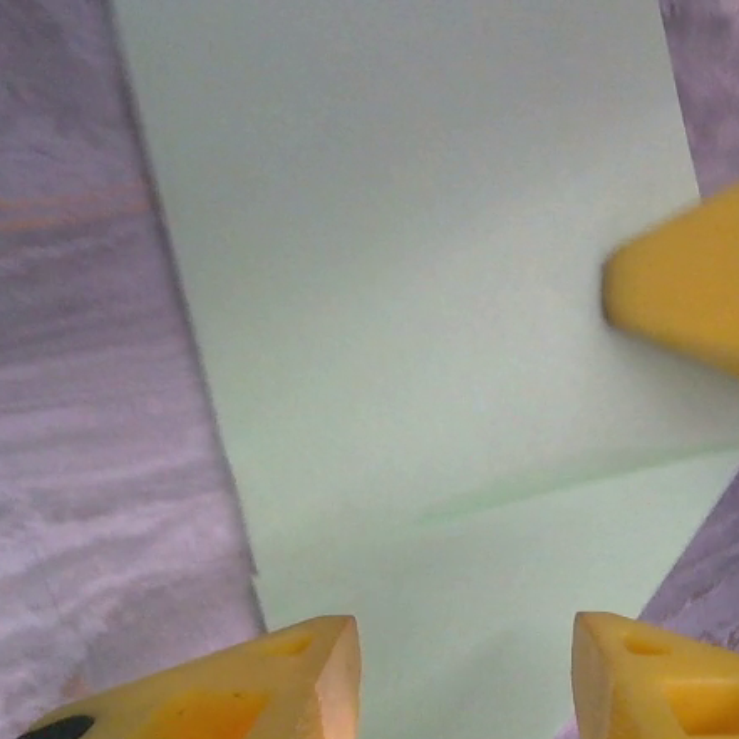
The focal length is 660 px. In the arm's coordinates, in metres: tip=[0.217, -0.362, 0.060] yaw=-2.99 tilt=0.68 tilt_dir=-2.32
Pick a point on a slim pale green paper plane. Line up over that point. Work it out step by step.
Slim pale green paper plane: pixel (403, 183)
Where the gripper would land: (344, 572)
Gap right in the picture ≈ 0.012 m
Gap up in the picture ≈ 0.077 m
Picture right, in the arm's axes = (cos(yaw), sin(yaw)) = (cos(-2.99), sin(-2.99)) = (-0.989, -0.151)
Picture up, in the arm's axes = (-sin(yaw), cos(yaw)) = (0.151, -0.989)
Move = gap right · picture right + gap up · picture up = 0.012 · (-0.989, -0.151) + 0.077 · (0.151, -0.989) = (0.000, -0.078) m
Goal = tip + move = (0.217, -0.362) + (0.000, -0.078) = (0.217, -0.440) m
Length of the move = √(0.000² + (-0.078)²) = 0.078 m
Already lined up (within 0.02 m)? 0.078 ≥ 0.02, so no
